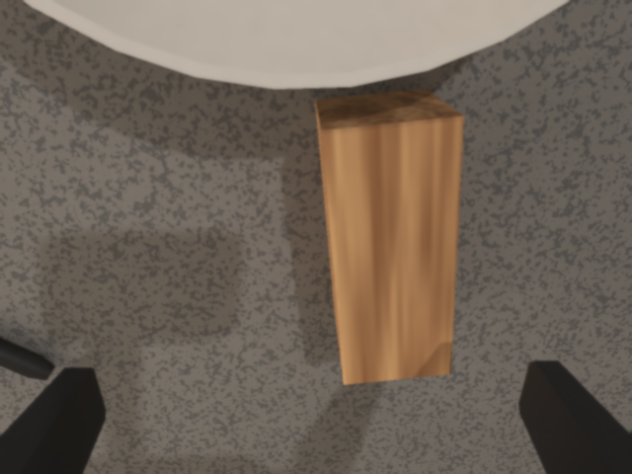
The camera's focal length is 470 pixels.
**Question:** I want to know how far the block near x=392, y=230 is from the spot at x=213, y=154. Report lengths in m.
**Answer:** about 0.072 metres

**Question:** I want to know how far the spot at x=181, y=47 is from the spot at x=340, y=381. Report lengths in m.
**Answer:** about 0.165 metres

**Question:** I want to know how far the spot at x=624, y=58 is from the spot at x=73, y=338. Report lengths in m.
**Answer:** about 0.236 metres

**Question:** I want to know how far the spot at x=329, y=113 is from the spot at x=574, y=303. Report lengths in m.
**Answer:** about 0.142 metres

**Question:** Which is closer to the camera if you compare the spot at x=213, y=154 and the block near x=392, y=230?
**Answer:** the block near x=392, y=230

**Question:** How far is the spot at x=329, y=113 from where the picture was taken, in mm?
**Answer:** about 142 millimetres

